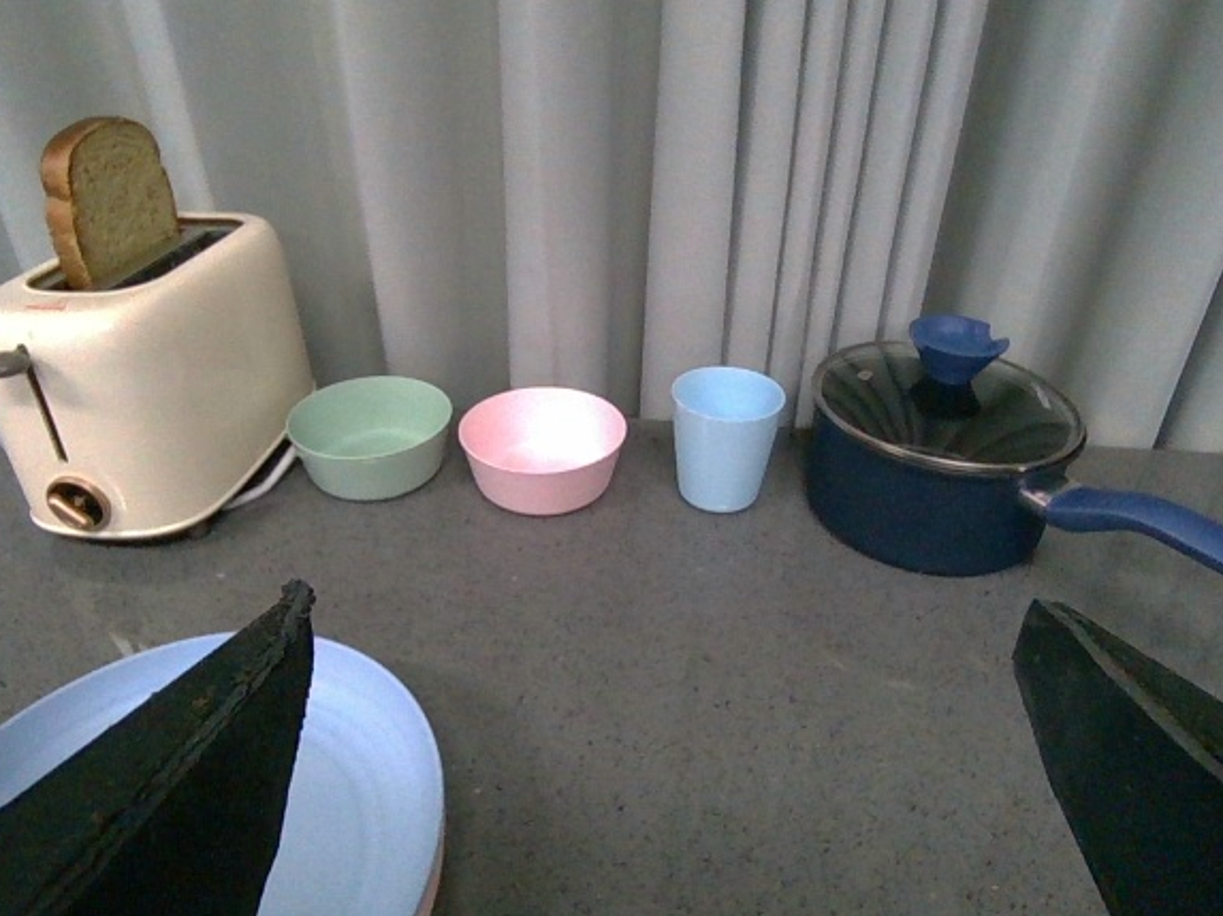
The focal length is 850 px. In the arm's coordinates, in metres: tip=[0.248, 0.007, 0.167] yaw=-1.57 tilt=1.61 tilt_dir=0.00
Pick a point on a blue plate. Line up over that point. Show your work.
Blue plate: at (331, 776)
Spot straight below the gripper: below the picture
Error right in the picture ≈ -0.131 m
Error up in the picture ≈ 0.188 m
Picture right, in the arm's axes = (cos(yaw), sin(yaw)) = (cos(-1.57), sin(-1.57)) = (0.001, -1.000)
Picture up, in the arm's axes = (-sin(yaw), cos(yaw)) = (1.000, 0.001)
Move = error right · picture right + error up · picture up = -0.131 · (0.001, -1.000) + 0.188 · (1.000, 0.001) = (0.188, 0.131) m
Target = tip + move = (0.248, 0.007) + (0.188, 0.131) = (0.436, 0.138) m
Length of the move = √(0.188² + 0.131²) = 0.229 m
Already lined up (within 0.02 m)? 0.229 ≥ 0.02, so no
